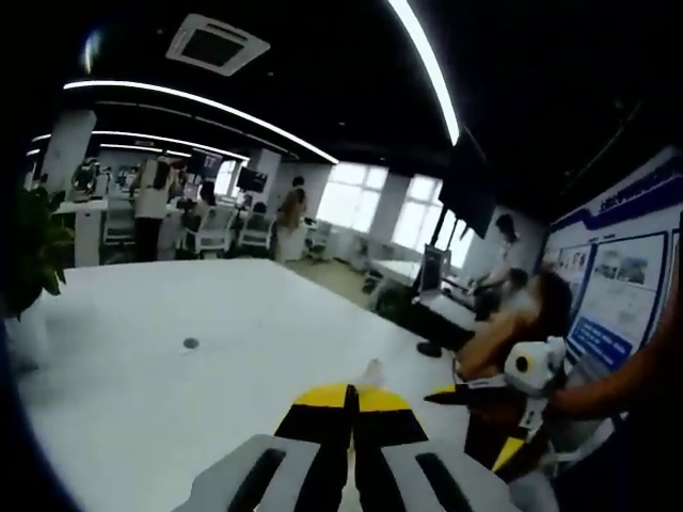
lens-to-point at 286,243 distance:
3.80 metres
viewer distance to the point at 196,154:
2.16 metres
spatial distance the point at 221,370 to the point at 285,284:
0.61 metres
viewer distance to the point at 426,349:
0.73 metres
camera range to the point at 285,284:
0.96 metres
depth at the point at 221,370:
0.37 metres
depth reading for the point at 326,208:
5.45 metres
